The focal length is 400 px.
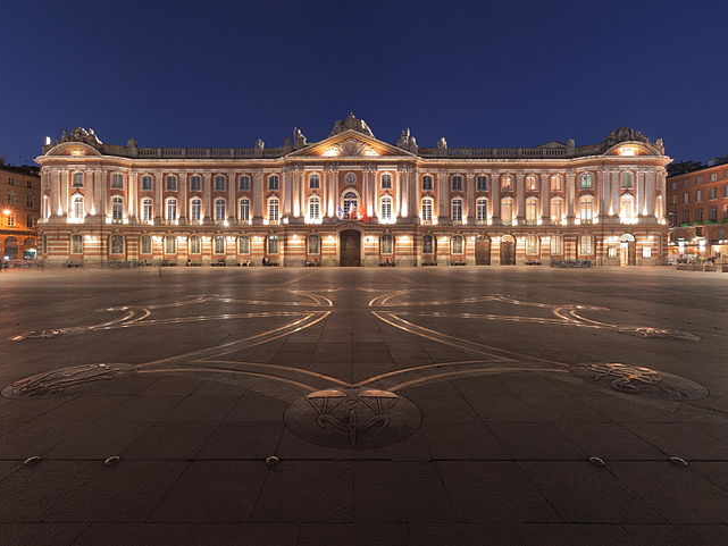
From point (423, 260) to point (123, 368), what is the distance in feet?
158

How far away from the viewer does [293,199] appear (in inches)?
2024

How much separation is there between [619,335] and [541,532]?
24.8 feet

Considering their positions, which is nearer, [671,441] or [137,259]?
[671,441]

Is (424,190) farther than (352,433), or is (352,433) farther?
(424,190)

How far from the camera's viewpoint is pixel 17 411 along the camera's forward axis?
4.50 m

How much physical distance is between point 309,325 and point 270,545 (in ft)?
24.9

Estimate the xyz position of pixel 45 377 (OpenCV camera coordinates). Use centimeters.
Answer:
(-453, 149, 567)

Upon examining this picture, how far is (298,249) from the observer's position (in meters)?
51.7

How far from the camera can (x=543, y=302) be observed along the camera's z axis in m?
14.6

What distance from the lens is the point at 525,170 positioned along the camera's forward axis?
176ft

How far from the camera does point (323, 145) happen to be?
50.6 m

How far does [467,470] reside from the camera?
334 centimetres

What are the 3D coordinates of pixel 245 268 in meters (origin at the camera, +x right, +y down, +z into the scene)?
(-13.77, -0.54, 46.74)

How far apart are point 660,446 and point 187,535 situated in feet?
13.2

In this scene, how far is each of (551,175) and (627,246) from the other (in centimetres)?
1355

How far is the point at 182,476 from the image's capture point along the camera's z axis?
10.5ft

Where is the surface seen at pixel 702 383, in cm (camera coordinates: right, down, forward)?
(461, 150, 564)

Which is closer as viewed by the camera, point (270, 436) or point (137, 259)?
point (270, 436)

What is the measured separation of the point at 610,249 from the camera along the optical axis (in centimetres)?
5332

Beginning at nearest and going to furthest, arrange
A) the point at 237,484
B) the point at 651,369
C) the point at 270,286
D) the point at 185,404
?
the point at 237,484
the point at 185,404
the point at 651,369
the point at 270,286

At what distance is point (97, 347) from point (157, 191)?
2048 inches

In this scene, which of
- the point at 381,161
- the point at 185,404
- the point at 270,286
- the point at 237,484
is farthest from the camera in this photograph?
the point at 381,161
